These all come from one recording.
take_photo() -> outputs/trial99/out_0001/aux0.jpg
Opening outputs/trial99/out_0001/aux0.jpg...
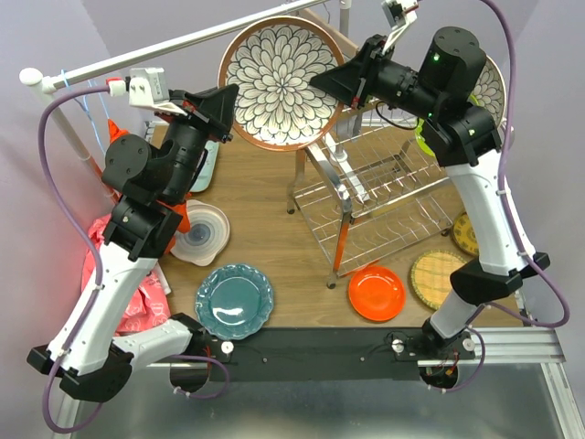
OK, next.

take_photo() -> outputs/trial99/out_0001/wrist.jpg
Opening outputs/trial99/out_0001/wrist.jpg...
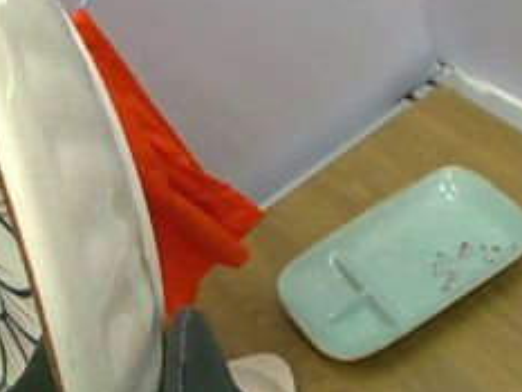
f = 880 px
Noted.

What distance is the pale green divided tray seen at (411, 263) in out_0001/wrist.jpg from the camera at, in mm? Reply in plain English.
The pale green divided tray seen at (411, 263) in out_0001/wrist.jpg sits 798 millimeters from the camera.

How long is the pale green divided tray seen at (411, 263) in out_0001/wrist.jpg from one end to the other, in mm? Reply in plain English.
The object referred to as the pale green divided tray seen at (411, 263) in out_0001/wrist.jpg is roughly 220 millimeters long.

